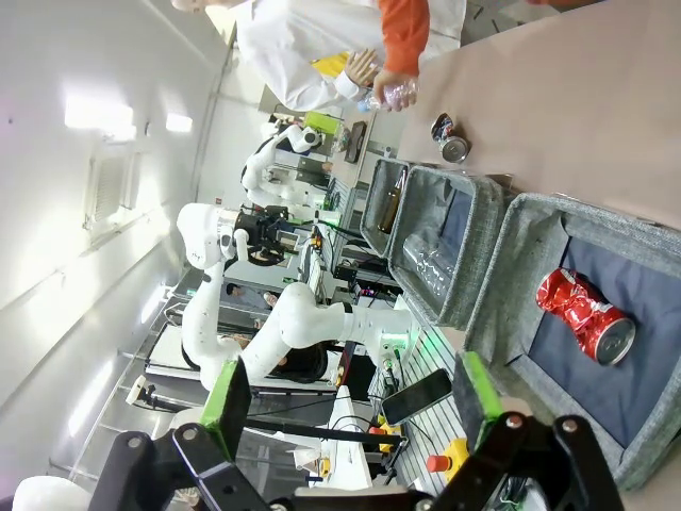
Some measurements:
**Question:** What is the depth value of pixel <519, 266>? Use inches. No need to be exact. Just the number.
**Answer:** 18

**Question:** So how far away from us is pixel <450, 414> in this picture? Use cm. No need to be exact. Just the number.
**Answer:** 84

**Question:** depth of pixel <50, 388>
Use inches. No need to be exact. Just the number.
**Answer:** 89

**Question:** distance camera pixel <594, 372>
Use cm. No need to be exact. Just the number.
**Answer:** 33

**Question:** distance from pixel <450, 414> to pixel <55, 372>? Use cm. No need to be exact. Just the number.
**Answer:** 298

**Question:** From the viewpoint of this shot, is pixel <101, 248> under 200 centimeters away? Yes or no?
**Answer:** no

